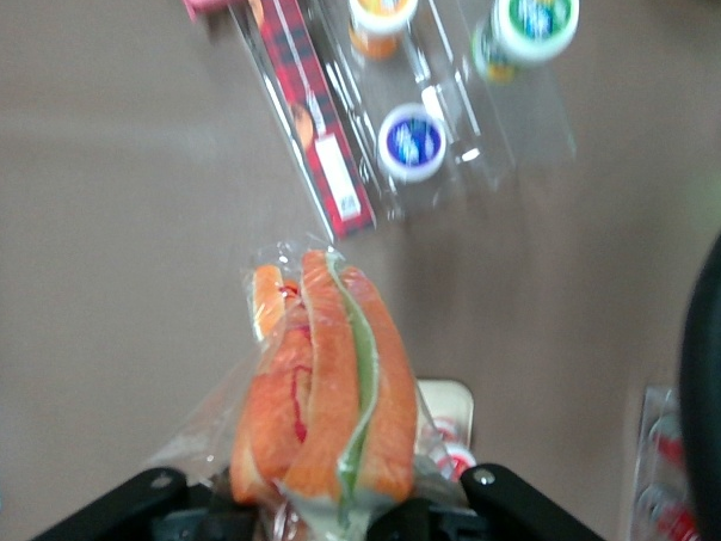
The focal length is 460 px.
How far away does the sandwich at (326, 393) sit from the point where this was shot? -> 0.109 m
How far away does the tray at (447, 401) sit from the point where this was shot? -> 0.586 m
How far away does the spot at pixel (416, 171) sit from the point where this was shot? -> 0.371 m
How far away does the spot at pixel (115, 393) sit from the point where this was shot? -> 0.579 m
